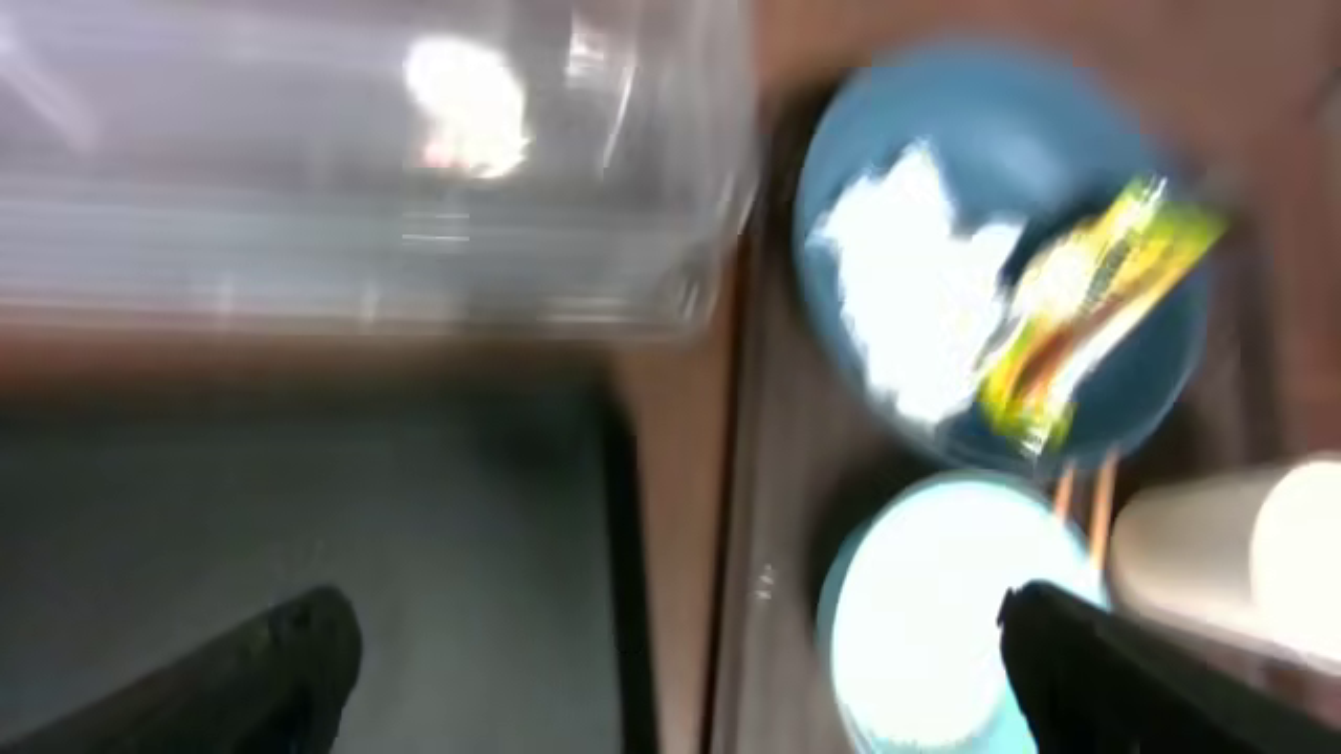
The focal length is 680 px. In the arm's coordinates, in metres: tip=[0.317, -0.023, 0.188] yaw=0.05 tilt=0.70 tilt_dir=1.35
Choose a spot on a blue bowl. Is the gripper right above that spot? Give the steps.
Blue bowl: pixel (1040, 149)
Where the gripper would land: (569, 554)
Error right in the image ~ 0.224 m
Error up in the image ~ 0.200 m
Image right, in the arm's axes = (cos(yaw), sin(yaw)) = (cos(0.05), sin(0.05)) = (0.999, 0.050)
Image up, in the arm's axes = (-sin(yaw), cos(yaw)) = (-0.050, 0.999)
Move = error right * image right + error up * image up = 0.224 * (0.999, 0.050) + 0.200 * (-0.050, 0.999) = (0.214, 0.211) m
New position = tip + move = (0.317, -0.023) + (0.214, 0.211) = (0.531, 0.188) m
Length of the move = sqrt(0.214**2 + 0.211**2) = 0.301 m
Lined up (within 0.02 m)? 0.301 >= 0.02, so no
